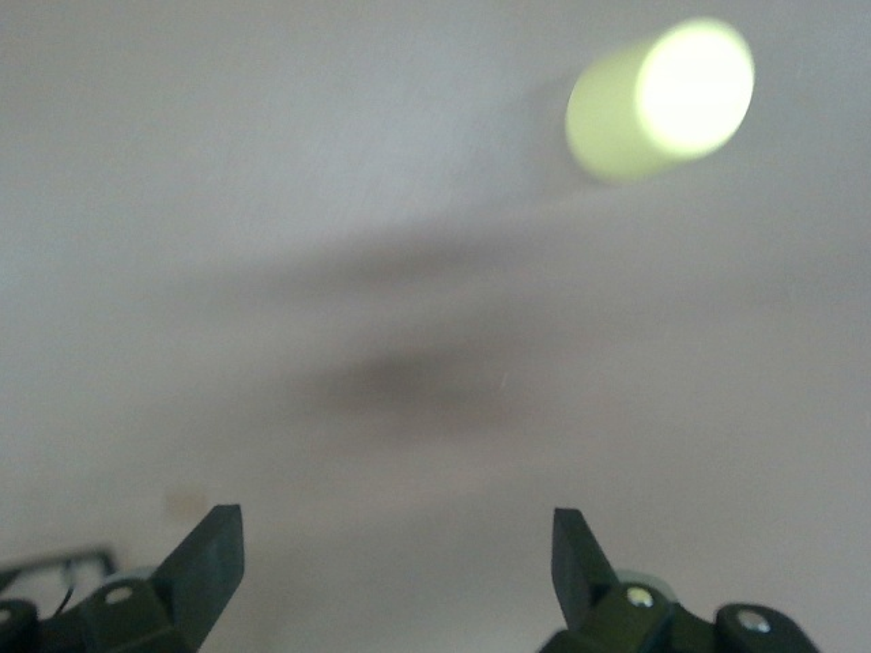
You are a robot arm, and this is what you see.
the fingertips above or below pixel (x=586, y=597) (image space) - above
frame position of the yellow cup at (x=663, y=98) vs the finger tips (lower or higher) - higher
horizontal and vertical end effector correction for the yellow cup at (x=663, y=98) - right 118 mm, then up 158 mm
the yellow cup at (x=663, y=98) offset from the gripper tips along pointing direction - 101 mm
